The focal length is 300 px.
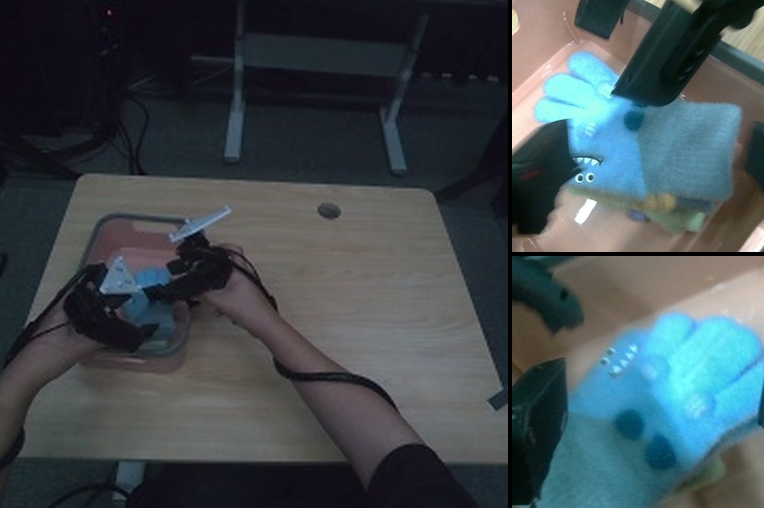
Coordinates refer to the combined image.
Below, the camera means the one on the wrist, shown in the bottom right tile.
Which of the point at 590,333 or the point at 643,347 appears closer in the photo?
the point at 643,347

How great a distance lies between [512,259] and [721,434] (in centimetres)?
10.7

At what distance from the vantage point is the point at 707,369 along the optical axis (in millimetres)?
139

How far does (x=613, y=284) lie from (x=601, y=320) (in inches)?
1.31

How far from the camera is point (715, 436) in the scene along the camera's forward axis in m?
0.13

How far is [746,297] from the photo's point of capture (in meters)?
0.24

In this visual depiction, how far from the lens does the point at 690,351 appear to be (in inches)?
5.80

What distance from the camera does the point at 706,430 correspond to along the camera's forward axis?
0.13 m

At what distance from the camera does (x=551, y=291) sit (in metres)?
0.11

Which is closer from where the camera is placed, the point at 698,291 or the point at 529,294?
the point at 529,294

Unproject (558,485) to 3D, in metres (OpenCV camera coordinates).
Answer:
(-0.034, 0.043, 0.129)

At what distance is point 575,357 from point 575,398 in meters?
0.10

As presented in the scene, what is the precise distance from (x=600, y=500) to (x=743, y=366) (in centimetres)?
8.3

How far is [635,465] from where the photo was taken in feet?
0.42

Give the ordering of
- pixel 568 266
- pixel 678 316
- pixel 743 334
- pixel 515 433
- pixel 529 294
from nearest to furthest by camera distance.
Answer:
pixel 515 433 → pixel 529 294 → pixel 743 334 → pixel 678 316 → pixel 568 266

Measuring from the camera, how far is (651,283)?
22.7 centimetres

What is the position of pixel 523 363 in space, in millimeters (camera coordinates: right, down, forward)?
(-92, -15, 243)

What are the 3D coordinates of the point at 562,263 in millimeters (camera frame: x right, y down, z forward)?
(-49, -78, 194)

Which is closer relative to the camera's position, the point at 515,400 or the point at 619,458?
the point at 515,400

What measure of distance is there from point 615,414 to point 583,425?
16mm

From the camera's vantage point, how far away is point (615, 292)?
22.4cm

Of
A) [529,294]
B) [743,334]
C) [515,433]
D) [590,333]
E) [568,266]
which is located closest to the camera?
[515,433]

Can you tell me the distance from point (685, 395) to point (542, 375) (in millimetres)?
69
